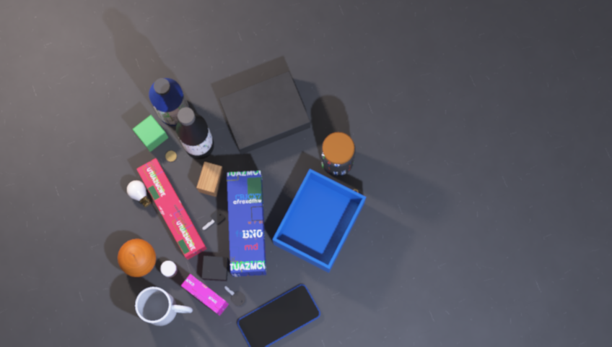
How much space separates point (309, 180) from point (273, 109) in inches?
6.24

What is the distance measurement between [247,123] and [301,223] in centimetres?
22.6

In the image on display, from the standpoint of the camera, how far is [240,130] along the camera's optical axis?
208.3 cm

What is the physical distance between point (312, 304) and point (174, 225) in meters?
0.314

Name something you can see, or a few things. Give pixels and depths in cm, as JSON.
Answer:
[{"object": "block", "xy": [210, 179], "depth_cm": 206.4}, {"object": "mug", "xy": [158, 306], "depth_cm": 205.5}]

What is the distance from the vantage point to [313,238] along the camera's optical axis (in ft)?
6.829

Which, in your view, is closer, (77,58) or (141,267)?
(141,267)

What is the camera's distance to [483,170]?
2.111 m

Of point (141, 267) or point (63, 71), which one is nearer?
point (141, 267)

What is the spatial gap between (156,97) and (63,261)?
384 mm

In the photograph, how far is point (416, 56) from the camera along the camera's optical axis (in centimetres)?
216.2

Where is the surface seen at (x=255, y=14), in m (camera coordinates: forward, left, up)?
(2.184, 0.105, 0.332)

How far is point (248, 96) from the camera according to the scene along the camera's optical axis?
2.098 m

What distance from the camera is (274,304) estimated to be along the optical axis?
2.050m

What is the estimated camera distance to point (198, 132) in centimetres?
196.6

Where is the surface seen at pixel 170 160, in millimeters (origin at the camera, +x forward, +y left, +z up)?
(2118, 275, 27)

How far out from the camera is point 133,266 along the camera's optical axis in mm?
2012
